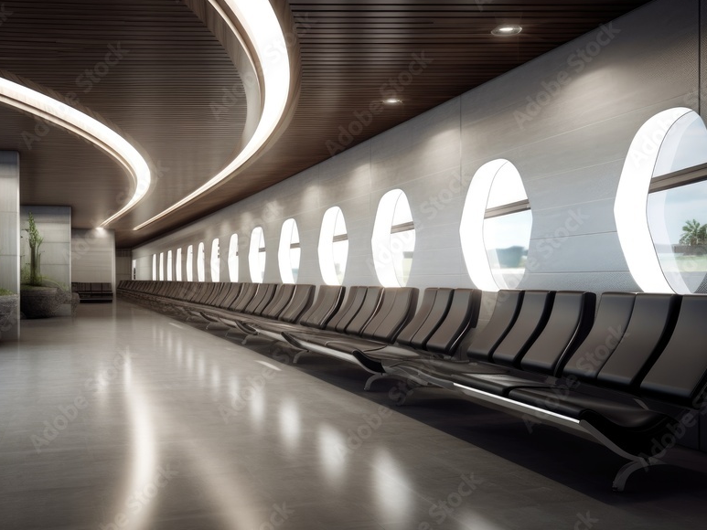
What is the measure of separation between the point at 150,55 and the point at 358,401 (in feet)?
11.1

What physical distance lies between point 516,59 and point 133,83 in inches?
141

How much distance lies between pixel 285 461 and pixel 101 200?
14131mm

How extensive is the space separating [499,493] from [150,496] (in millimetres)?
1592

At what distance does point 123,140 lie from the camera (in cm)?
939

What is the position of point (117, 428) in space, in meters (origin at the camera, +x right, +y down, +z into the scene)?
(-1.55, 1.07, 4.20)

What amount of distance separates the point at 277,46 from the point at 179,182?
7519 millimetres

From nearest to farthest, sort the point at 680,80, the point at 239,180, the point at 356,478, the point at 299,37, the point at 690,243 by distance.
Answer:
the point at 356,478 → the point at 680,80 → the point at 299,37 → the point at 239,180 → the point at 690,243

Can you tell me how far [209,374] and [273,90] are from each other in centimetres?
306

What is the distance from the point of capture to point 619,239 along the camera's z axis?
184 inches

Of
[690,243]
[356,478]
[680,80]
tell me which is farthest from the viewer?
[690,243]

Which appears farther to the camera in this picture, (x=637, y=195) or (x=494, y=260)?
(x=494, y=260)

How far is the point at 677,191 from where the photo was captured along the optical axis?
25913 millimetres

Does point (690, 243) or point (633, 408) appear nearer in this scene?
point (633, 408)

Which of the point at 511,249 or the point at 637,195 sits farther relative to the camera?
the point at 511,249

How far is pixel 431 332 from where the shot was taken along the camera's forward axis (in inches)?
227

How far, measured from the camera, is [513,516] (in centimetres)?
277

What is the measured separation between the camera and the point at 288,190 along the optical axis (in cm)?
1185

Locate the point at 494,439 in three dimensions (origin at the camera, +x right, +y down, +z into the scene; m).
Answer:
(0.86, 1.08, 4.08)

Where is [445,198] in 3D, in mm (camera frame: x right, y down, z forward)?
(968, -701, 6887)

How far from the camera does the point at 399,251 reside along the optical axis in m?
9.35

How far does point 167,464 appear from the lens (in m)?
3.41

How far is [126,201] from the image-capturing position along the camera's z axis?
1606 cm
